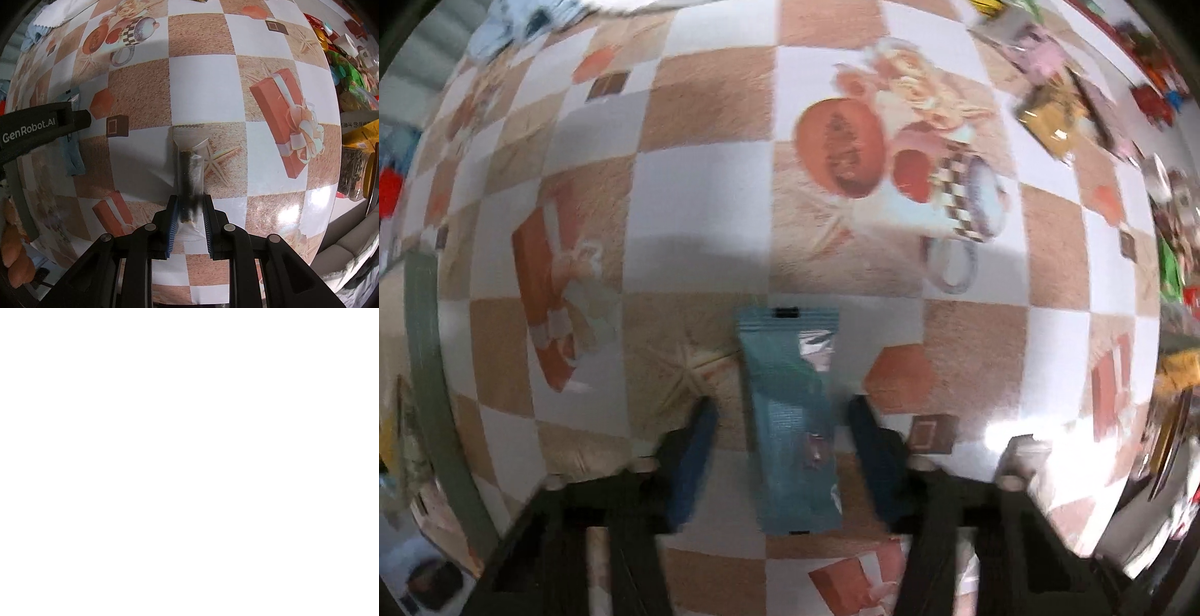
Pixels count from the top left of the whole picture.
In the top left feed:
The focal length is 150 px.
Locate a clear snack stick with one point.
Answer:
(190, 170)

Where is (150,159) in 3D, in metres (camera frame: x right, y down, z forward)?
(-0.032, 0.005, 0.123)

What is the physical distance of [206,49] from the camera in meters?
0.112

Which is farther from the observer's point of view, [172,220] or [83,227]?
[83,227]

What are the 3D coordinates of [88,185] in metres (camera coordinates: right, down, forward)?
(-0.109, 0.034, 0.131)

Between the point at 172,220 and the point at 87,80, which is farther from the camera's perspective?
the point at 87,80

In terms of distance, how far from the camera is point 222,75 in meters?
0.113

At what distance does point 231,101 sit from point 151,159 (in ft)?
0.273

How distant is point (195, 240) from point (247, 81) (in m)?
0.154

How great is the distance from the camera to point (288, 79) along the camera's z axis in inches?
4.26

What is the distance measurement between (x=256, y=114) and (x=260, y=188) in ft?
0.213

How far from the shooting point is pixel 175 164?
0.401 feet

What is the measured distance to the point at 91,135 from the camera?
0.126m

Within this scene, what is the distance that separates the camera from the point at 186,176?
11.1 centimetres

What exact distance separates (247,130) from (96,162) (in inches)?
5.71

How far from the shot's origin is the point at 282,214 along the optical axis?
0.391 feet

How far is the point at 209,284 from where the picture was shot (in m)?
0.133
